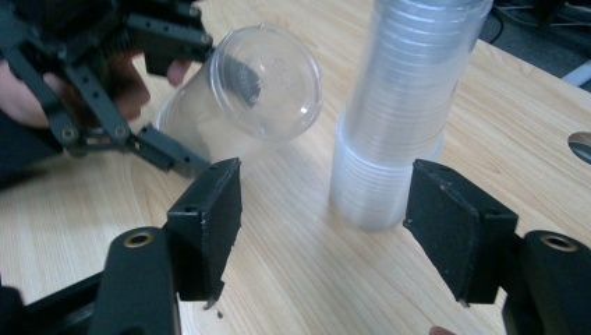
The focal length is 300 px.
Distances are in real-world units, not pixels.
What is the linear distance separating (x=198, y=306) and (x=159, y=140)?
139 mm

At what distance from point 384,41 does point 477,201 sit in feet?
0.32

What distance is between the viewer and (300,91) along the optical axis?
131 mm

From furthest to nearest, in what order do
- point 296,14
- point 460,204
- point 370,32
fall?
point 296,14
point 370,32
point 460,204

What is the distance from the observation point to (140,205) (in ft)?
0.92

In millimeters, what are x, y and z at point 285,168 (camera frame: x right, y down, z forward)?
(-9, 0, 303)

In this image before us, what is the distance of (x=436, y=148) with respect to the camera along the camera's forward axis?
18.8 centimetres

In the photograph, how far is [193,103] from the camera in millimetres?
147

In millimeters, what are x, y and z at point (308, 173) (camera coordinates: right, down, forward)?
(14, 5, 298)

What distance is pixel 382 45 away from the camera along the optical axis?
0.478 ft

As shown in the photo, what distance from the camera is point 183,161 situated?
0.523 ft

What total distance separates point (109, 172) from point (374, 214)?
261 mm

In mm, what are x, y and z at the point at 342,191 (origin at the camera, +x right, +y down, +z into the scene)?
(38, 19, 239)

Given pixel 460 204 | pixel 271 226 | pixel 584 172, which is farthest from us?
pixel 584 172

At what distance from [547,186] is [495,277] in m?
0.28

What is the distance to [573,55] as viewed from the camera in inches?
55.44

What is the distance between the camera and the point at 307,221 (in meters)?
0.27

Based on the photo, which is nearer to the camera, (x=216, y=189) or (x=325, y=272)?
(x=216, y=189)

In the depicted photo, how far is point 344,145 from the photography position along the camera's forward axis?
203 mm

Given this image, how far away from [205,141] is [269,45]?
57mm

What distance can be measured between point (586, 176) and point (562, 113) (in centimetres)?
8.8

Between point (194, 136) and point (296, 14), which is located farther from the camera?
point (296, 14)

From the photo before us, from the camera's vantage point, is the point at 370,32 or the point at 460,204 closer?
the point at 460,204
